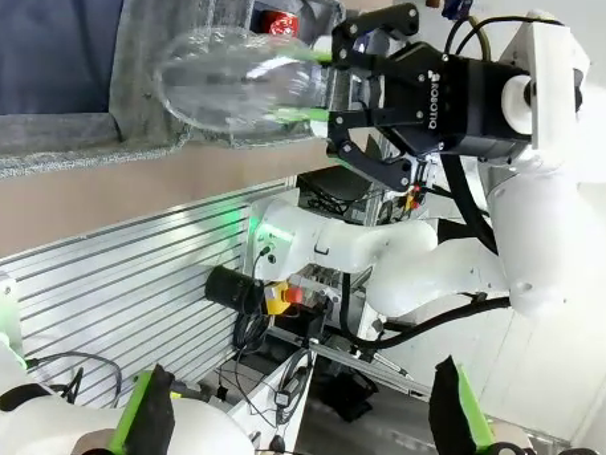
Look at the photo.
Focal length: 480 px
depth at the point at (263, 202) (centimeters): 111.2
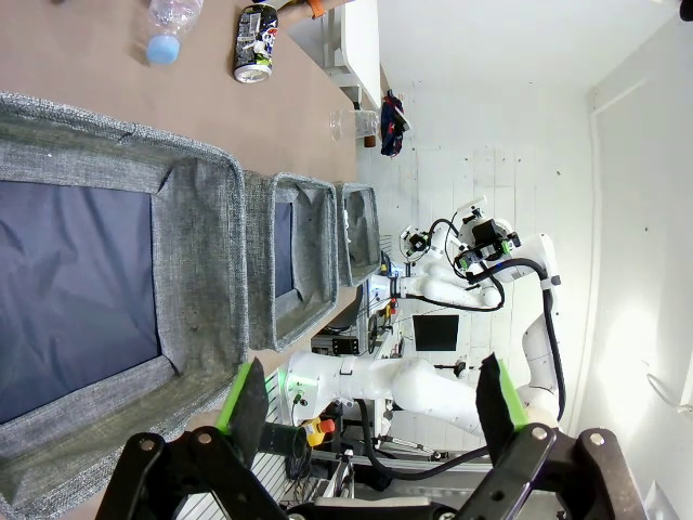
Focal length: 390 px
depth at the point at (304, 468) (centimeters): 108.0
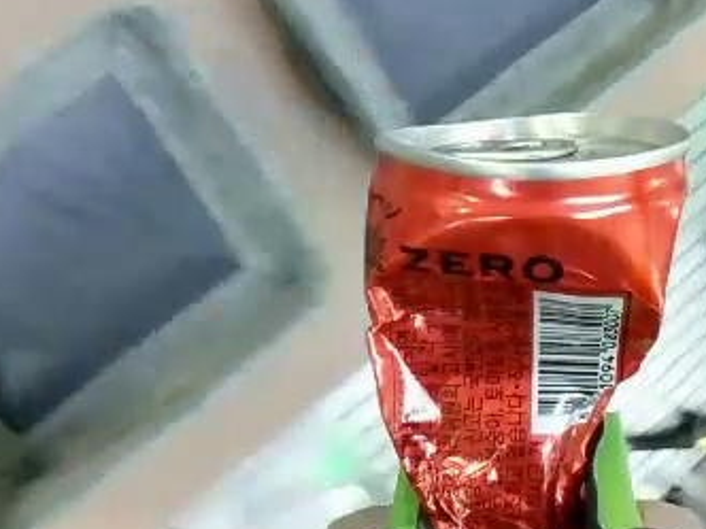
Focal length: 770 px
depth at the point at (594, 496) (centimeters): 11.8
